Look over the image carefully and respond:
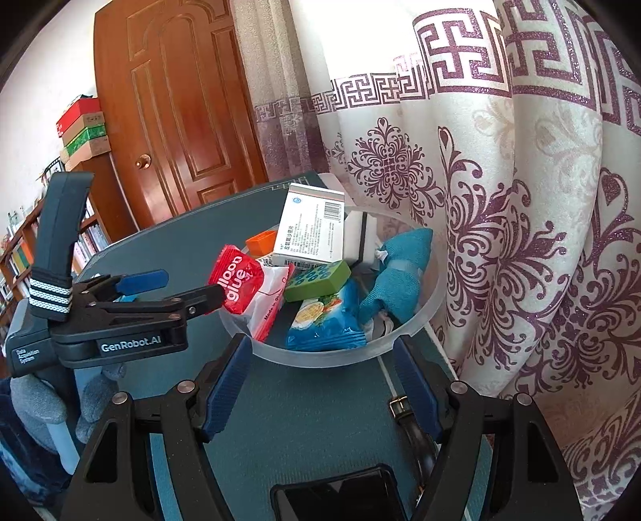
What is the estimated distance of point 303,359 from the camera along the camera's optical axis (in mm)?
156

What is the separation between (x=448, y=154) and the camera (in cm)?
11.6

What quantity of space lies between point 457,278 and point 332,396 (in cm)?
12.1

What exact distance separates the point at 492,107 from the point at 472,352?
15.0cm

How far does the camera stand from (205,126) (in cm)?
84.8

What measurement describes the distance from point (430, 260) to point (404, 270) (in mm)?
34

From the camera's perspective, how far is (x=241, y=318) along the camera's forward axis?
7.95 inches

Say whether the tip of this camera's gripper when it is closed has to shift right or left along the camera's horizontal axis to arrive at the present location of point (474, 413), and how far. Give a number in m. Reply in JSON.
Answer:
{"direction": "right", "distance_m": 0.047}

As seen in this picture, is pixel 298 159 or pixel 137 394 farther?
pixel 298 159

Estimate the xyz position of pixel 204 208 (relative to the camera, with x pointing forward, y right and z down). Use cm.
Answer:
(56.4, -29.7, -16.1)

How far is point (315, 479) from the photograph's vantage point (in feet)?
0.37

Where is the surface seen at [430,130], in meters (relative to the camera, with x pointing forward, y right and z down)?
(0.179, 0.098, -0.126)

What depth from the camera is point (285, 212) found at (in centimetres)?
23.9

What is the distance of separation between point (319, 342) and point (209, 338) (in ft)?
0.45

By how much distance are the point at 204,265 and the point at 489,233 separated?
35.8 cm

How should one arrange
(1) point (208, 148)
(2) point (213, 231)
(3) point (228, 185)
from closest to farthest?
(2) point (213, 231) → (1) point (208, 148) → (3) point (228, 185)

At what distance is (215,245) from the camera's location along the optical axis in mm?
389

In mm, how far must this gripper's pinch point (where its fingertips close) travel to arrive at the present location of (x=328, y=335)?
30

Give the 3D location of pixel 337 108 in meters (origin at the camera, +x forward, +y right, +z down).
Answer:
(0.304, 0.023, -0.238)

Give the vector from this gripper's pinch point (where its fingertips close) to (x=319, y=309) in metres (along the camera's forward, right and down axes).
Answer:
(0.047, -0.003, -0.009)

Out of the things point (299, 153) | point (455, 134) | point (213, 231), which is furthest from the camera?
point (299, 153)

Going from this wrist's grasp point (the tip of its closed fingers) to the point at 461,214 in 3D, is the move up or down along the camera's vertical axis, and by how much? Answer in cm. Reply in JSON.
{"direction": "up", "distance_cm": 6.9}

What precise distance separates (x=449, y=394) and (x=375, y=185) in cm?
33.6

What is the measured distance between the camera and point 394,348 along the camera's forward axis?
11.0 cm

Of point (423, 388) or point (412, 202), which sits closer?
point (423, 388)

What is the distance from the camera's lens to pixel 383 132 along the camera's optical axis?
30.6 cm

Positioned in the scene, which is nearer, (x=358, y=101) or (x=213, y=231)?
(x=358, y=101)
